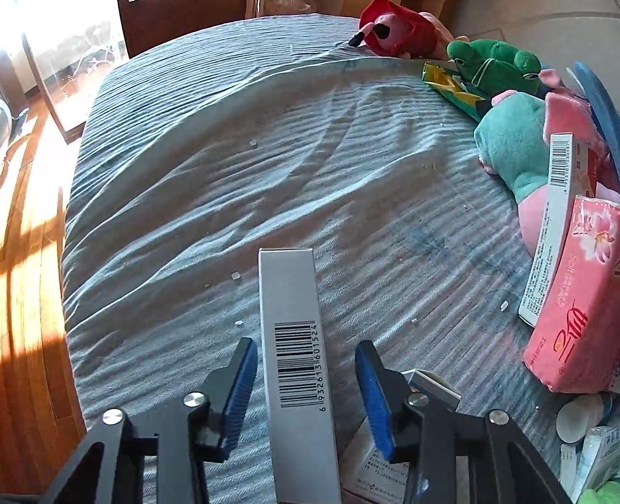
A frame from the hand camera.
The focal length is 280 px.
farther from camera (the spot at (446, 423) vs the spot at (236, 293)): the spot at (236, 293)
the spot at (193, 180) camera distance: 0.180 m
the spot at (277, 255) → the spot at (94, 421) length: 0.139 m
farther one between the spot at (219, 253) and the spot at (277, 255): the spot at (219, 253)
